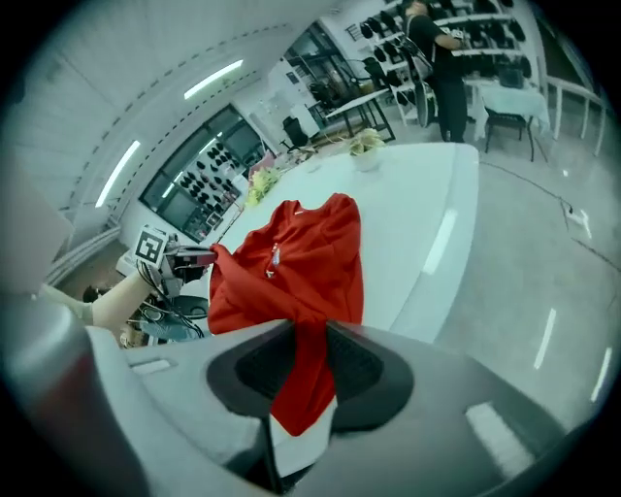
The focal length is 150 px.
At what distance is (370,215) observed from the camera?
0.698 ft

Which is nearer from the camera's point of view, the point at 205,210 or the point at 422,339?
the point at 422,339

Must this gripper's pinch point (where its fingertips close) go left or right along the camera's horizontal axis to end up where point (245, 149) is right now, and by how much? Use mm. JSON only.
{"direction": "left", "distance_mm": 1876}

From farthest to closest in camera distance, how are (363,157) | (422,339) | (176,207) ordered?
(176,207) > (363,157) > (422,339)

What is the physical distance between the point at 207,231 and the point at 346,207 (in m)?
4.692

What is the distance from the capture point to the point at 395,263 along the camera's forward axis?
6.04 inches

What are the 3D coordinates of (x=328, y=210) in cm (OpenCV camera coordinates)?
(3.0, -6.4, 23.3)

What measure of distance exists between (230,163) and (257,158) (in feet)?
2.660

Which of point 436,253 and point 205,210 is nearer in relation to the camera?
point 436,253

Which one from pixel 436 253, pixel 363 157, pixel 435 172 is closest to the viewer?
pixel 436 253

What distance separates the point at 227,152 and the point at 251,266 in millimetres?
4694

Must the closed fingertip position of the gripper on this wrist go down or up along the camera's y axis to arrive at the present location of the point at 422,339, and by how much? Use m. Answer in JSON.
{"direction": "down", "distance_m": 0.027}

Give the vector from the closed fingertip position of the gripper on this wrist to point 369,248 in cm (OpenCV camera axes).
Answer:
(8.4, -5.3, 7.8)

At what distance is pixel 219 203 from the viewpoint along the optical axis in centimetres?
375.5

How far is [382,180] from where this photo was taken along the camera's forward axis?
0.780ft

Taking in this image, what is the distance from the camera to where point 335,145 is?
299.2cm

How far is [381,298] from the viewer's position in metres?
0.142

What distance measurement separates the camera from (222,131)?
121.13 inches

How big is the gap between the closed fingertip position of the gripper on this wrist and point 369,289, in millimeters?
89

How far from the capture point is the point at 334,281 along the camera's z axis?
16.0 centimetres

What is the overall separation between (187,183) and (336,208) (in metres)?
4.737

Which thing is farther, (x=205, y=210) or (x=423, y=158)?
(x=205, y=210)

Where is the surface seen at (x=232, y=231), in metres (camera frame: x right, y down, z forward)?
(-0.354, -0.081, 0.623)

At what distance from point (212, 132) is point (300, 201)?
480.7cm

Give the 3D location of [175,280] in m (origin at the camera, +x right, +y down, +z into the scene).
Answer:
(-0.291, 0.066, 0.248)

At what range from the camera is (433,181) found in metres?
0.173

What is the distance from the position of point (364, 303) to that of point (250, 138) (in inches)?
199.21
